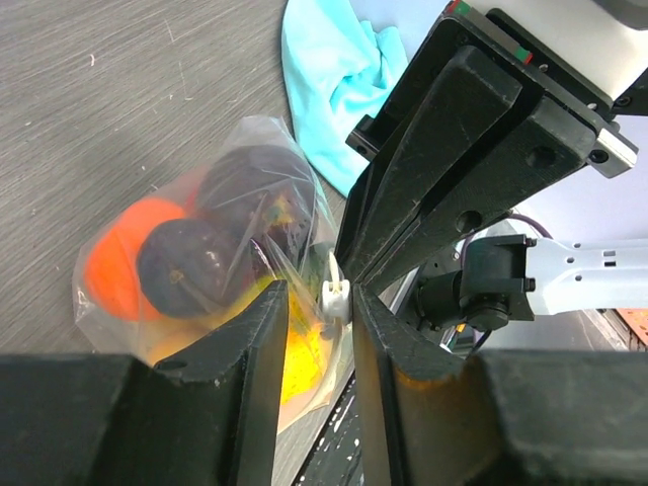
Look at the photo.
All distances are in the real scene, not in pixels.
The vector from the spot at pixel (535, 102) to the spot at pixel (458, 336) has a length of 17.9 inches.
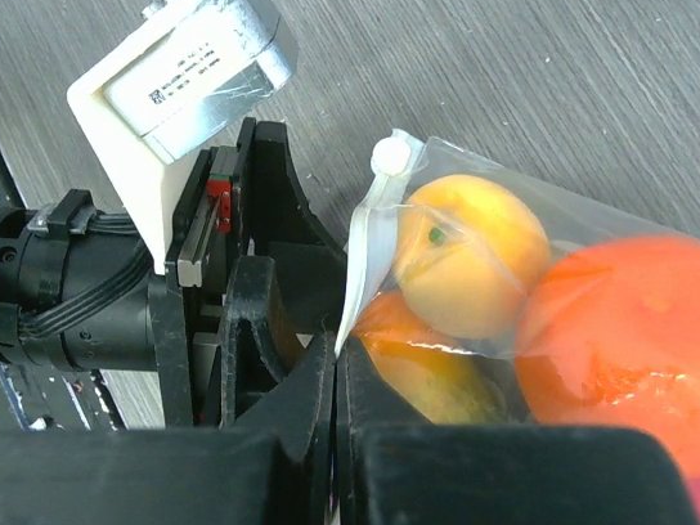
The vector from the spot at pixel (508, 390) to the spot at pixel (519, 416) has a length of 0.4 inches.
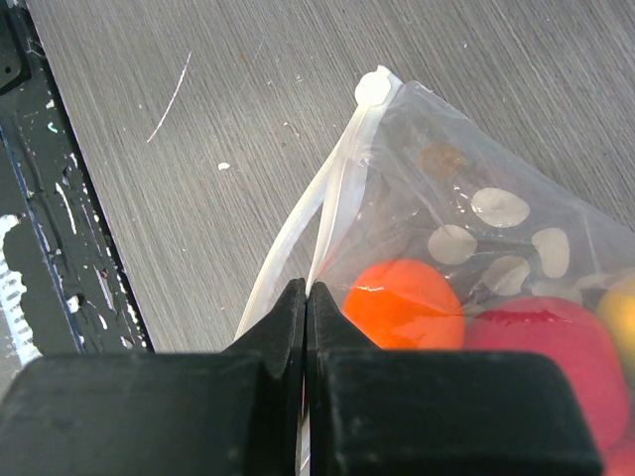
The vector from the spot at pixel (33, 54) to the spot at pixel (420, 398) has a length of 17.5 inches.
